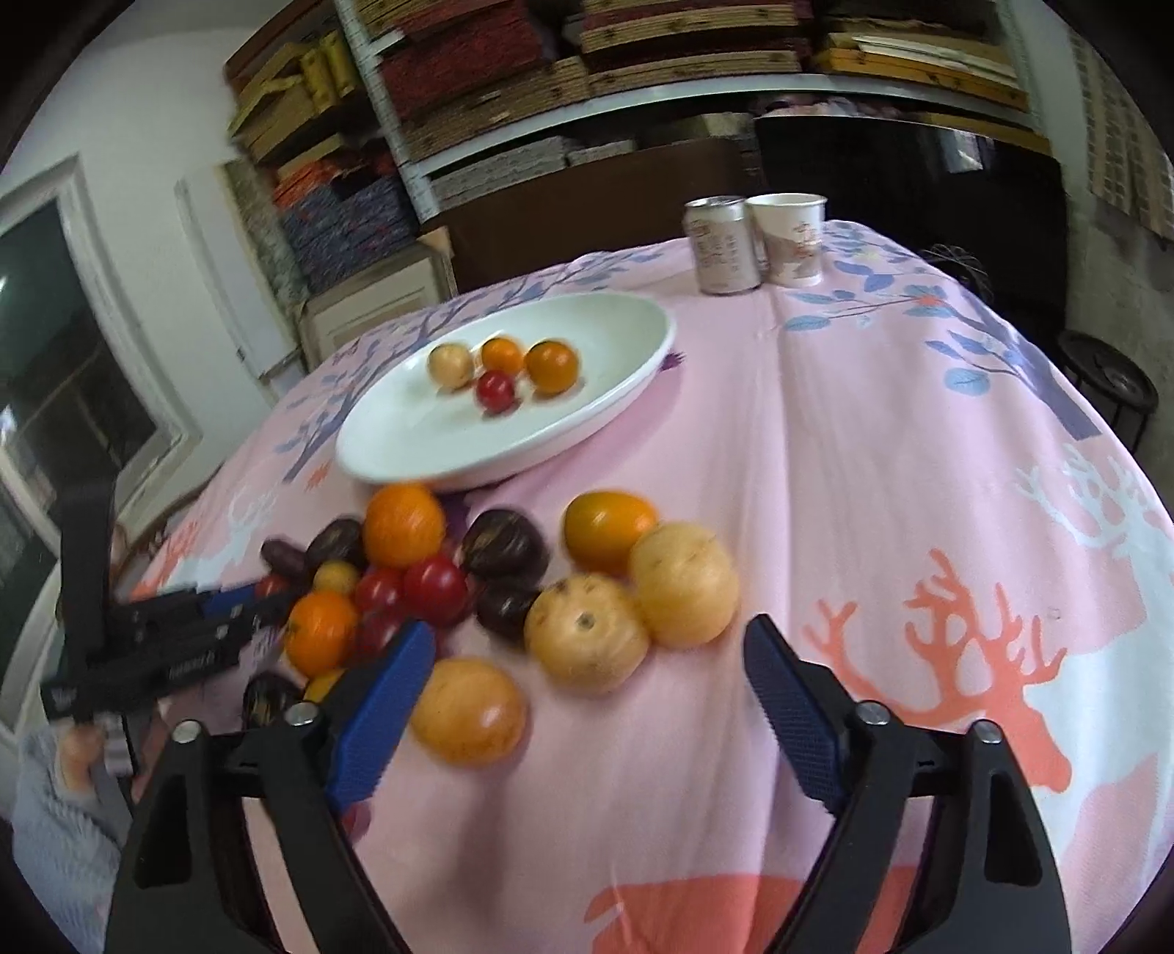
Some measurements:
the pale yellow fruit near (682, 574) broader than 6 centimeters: no
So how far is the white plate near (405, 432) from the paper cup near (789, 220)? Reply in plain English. Straight-line distance, the white plate near (405, 432) to the paper cup near (789, 220): 36.6 centimeters.
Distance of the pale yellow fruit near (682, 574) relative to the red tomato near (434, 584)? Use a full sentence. The segment joining the red tomato near (434, 584) and the pale yellow fruit near (682, 574) has a length of 10.4 centimeters.
